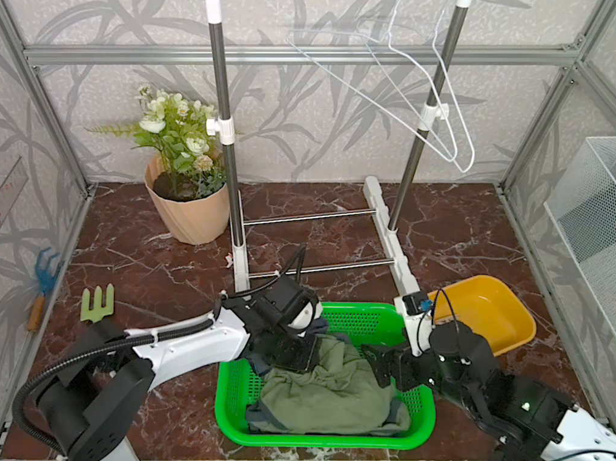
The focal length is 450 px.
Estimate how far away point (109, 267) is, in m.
1.061
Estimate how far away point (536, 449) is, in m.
0.526
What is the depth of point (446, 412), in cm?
85.0
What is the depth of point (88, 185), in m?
1.249
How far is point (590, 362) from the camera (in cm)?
95.5
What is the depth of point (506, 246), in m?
1.101
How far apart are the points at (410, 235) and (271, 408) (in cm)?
56.8
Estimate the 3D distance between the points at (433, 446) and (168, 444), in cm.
48.2
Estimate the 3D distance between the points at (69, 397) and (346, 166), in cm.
93.4
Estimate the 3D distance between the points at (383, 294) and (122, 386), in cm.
69.1
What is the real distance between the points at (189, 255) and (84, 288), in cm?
24.8
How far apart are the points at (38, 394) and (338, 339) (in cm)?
53.1
